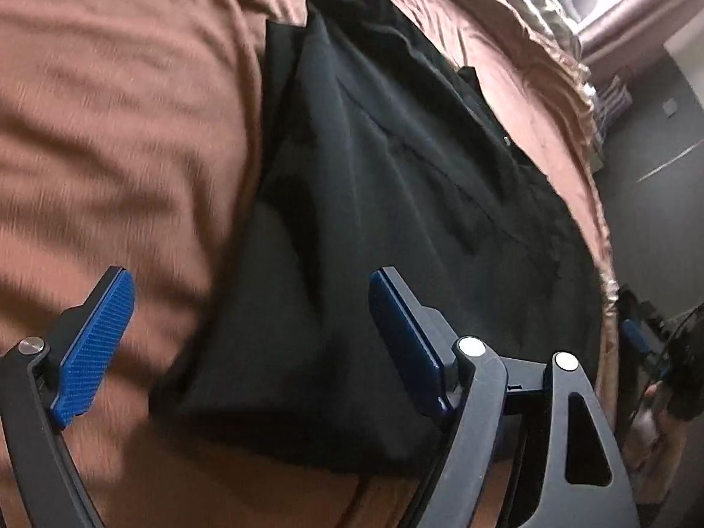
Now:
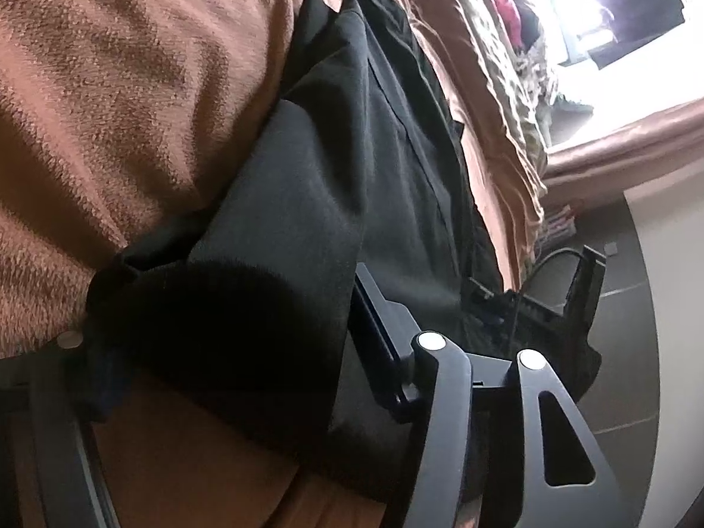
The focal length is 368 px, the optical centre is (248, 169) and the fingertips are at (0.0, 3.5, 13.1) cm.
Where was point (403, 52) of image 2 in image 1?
[386, 40]
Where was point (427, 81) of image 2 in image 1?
[421, 54]
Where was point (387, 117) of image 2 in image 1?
[374, 139]
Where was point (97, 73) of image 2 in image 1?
[105, 238]
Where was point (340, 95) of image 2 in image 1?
[303, 183]
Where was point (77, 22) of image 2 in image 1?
[70, 203]
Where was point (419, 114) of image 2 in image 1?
[420, 96]
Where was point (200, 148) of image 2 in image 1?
[208, 255]
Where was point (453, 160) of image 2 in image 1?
[470, 123]
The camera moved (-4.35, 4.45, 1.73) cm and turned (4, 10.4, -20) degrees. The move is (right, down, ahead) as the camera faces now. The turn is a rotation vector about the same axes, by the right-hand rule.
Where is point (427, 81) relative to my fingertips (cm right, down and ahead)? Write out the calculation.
Same point in image 1: (421, 54)
Lens distortion: large, but it mostly cancels out here
Corrected for the turn = (421, 54) rotated by (-4, -10.4, 20) degrees = (366, 137)
Shift in x = 366 − 427 = -61 px
Pixels from centre = 366 − 248 = 118 px
Depth = (focal length × move right − pixels from centre × move ahead) / shift = (368 × (-4.35) − 118 × 1.73) / (-61) = (-1600.8 − 204.14) / (-61) = -1804.94 / (-61) = 29.6 cm
Right of the camera ≈ 16.1 cm
Down from the camera ≈ -7.9 cm
From the fingertips = (right, down, depth) − fingertips = (16.1, -7.9, 29.6) − (0.0, 3.5, 13.1) = (16.1, -11.4, 16.5) cm
Between the fingers? no
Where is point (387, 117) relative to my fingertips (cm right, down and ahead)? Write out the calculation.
Same point in image 1: (374, 139)
Lens distortion: small
Corrected for the turn = (374, 139) rotated by (-4, -10.4, 20) degrees = (302, 197)
Shift in x = 302 − 387 = -85 px
Pixels from centre = 302 − 248 = 54 px
Depth = (focal length × move right − pixels from centre × move ahead) / shift = (368 × (-4.35) − 54 × 1.73) / (-85) = (-1600.8 − 93.42) / (-85) = -1694.22 / (-85) = 19.9 cm
Right of the camera ≈ 7.9 cm
Down from the camera ≈ -3.0 cm
From the fingertips = (right, down, depth) − fingertips = (7.9, -3.0, 19.9) − (0.0, 3.5, 13.1) = (7.9, -6.5, 6.8) cm
Between the fingers? no
